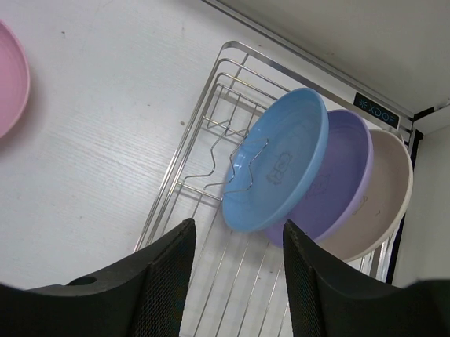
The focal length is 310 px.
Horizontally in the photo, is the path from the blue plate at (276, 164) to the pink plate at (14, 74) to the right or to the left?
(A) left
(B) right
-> A
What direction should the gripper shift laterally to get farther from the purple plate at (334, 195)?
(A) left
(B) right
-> A
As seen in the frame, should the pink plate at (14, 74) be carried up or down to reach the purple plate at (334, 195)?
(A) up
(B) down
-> B
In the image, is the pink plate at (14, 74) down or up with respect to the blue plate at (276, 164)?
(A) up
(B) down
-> A
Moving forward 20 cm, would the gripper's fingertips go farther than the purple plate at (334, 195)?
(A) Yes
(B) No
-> A
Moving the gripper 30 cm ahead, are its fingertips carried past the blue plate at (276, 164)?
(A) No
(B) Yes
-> B
